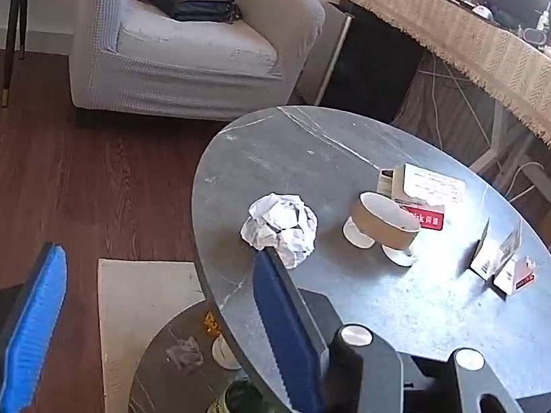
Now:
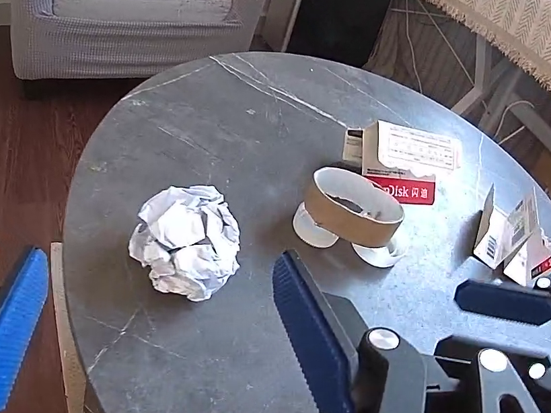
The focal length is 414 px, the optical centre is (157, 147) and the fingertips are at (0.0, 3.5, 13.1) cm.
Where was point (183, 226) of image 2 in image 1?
[285, 216]
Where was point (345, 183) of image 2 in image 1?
[381, 203]
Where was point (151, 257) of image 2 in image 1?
[264, 235]
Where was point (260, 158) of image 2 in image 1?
[318, 185]
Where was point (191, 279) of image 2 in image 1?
[289, 250]
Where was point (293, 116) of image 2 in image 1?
[341, 158]
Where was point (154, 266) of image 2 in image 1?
[265, 240]
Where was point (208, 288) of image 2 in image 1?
[297, 258]
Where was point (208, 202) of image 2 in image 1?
[298, 203]
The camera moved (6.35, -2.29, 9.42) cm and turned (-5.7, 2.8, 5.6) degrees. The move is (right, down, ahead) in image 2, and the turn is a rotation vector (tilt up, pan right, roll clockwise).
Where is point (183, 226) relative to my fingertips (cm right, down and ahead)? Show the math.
Match in image 1: (285, 216)
Lens distortion: too large to triangulate
Depth ~ 17.8 cm
Right of the camera = (x - centre x) * depth / focal length = (183 - 157) * 17.8 / 414 = 1.1 cm
Down from the camera = (y - centre y) * depth / focal length = (226 - 147) * 17.8 / 414 = 3.4 cm
From the fingertips = (right, down, depth) - fingertips = (1.1, 3.4, 17.8) - (0.0, 3.5, 13.1) = (1.1, -0.1, 4.7) cm
Would the fingertips close on that exact spot? no
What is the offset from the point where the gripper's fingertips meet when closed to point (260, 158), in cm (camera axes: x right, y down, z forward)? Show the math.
Match in image 1: (318, 185)
Lens distortion: too large to triangulate
Depth ~ 28.0 cm
Right of the camera = (x - centre x) * depth / focal length = (260 - 157) * 28.0 / 414 = 7.0 cm
Down from the camera = (y - centre y) * depth / focal length = (158 - 147) * 28.0 / 414 = 0.7 cm
From the fingertips = (right, down, depth) - fingertips = (7.0, 0.7, 28.0) - (0.0, 3.5, 13.1) = (7.0, -2.8, 14.9) cm
Would the fingertips close on that exact spot? no
